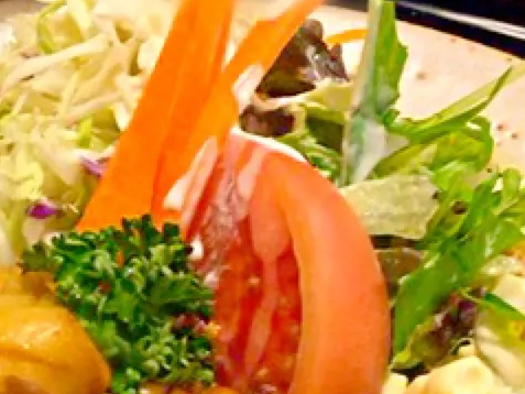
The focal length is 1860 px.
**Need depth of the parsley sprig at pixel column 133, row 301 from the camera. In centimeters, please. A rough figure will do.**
Depth: 34 cm.

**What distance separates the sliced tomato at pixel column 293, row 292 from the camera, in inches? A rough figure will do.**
Depth: 14 in.

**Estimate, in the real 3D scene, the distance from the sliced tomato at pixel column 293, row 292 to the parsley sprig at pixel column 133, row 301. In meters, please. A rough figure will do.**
Best guess: 0.03 m.

